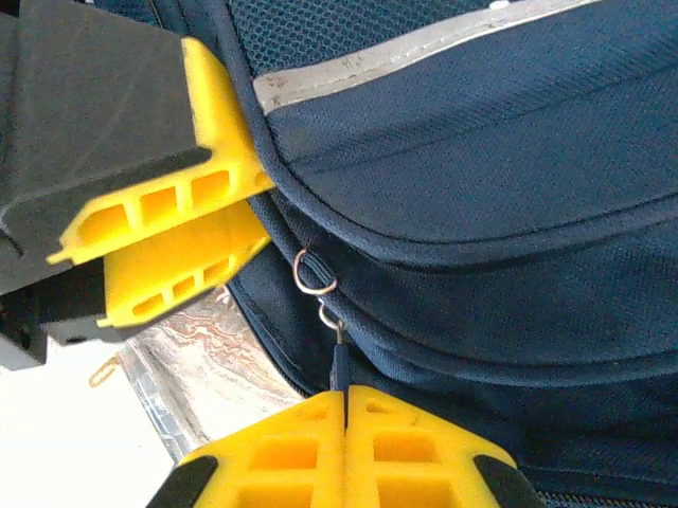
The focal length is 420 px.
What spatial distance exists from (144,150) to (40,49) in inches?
1.21

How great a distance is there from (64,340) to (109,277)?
0.02 m

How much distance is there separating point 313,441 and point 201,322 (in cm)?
18.2

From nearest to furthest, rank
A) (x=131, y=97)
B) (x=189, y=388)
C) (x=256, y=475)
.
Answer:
(x=256, y=475), (x=131, y=97), (x=189, y=388)

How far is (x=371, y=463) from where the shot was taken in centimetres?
6.2

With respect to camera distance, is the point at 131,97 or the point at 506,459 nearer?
the point at 506,459

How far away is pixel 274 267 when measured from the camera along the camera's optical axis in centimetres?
14.3

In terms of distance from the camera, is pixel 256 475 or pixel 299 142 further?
pixel 299 142

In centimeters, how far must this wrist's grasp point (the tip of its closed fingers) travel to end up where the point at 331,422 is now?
1.9

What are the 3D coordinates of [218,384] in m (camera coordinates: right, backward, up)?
(-0.067, -0.227, -0.072)

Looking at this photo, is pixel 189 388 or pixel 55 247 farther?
pixel 189 388

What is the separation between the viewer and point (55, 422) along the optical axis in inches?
9.85

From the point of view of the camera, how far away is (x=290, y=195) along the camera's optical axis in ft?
0.31

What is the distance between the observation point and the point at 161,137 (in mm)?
81

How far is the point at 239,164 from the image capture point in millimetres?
93

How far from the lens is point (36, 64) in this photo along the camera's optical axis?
0.08 metres

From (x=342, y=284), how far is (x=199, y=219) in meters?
0.05

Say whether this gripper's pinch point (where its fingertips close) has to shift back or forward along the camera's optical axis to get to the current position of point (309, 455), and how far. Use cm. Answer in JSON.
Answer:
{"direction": "back", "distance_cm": 2.1}

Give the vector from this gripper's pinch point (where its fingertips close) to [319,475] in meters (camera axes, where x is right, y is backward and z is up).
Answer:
(-0.004, 0.034, 0.004)

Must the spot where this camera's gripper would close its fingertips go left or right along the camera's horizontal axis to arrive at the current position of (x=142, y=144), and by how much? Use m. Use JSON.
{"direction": "left", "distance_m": 0.039}

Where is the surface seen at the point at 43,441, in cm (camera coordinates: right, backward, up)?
(-18.1, -25.0, -11.4)

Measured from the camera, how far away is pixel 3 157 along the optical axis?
0.231 ft

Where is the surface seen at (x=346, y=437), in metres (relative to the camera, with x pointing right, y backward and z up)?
(0.001, -0.070, -0.031)

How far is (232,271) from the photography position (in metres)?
0.14

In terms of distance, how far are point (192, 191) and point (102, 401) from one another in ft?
0.70

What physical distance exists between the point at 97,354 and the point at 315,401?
22.3cm

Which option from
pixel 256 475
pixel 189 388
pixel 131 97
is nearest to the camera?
pixel 256 475
